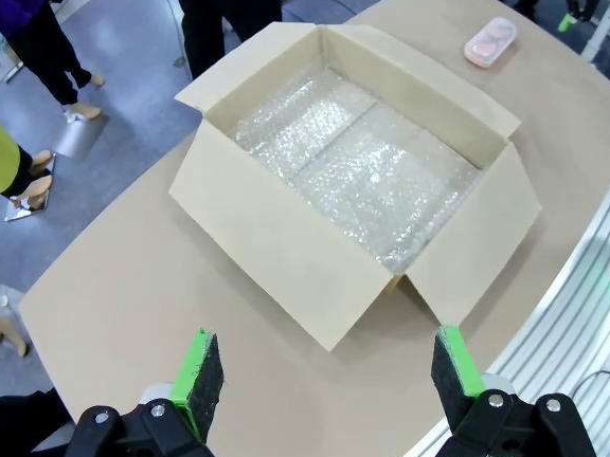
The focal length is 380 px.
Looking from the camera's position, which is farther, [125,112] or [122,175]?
[125,112]

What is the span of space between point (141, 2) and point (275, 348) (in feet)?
9.09

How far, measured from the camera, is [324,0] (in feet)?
6.51

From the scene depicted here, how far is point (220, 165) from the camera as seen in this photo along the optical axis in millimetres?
513

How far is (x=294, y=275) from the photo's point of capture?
47.1cm

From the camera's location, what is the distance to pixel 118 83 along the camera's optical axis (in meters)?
1.97

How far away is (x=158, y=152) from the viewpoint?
1.74 metres

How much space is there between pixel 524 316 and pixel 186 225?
1.713 ft

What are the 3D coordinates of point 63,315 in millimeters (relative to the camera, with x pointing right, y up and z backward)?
(-404, -144, -541)

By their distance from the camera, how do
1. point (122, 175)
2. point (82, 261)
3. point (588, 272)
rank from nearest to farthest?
1. point (82, 261)
2. point (588, 272)
3. point (122, 175)

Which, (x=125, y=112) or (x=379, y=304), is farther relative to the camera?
(x=125, y=112)

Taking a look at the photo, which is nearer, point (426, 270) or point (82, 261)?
point (426, 270)

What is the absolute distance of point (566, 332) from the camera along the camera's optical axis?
0.59 metres

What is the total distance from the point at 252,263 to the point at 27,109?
248.8 centimetres

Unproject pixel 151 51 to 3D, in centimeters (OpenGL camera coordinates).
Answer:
(-93.0, 107.6, -203.3)

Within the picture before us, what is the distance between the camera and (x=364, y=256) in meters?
0.43

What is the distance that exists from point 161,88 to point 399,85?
1.72 metres

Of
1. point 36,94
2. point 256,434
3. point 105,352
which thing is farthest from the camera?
point 36,94

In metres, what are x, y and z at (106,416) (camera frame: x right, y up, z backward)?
(-0.054, -0.051, -0.086)

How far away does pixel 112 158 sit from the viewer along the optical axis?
1762mm

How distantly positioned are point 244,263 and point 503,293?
36.7 centimetres

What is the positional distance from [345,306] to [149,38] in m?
2.33

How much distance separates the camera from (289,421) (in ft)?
1.51
